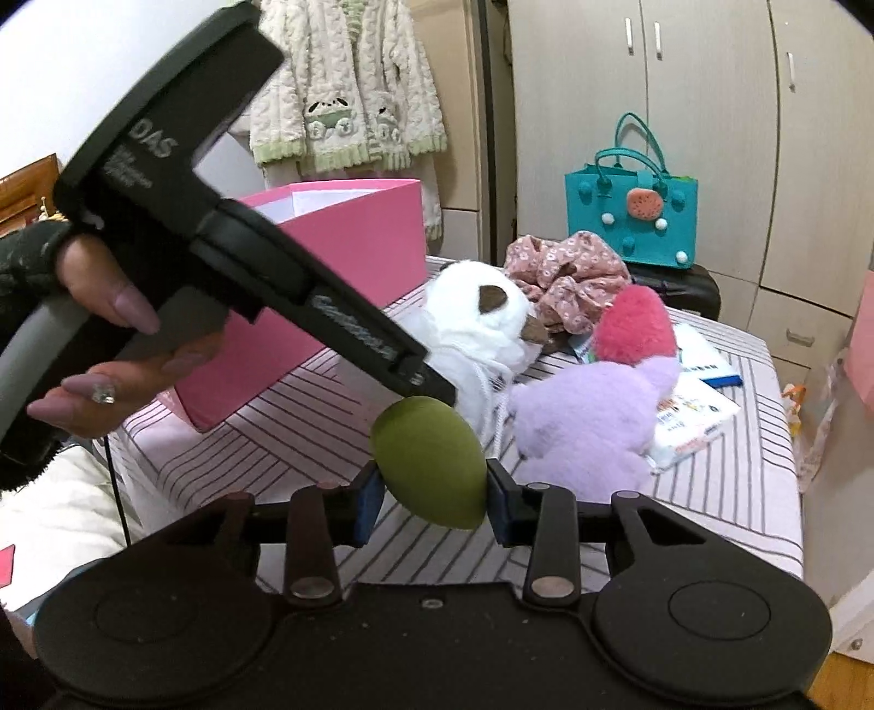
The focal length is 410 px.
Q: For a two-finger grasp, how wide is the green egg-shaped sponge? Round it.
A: about 4 cm
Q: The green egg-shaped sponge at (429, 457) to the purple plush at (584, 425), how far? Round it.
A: about 8 cm
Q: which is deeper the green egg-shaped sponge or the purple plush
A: the purple plush
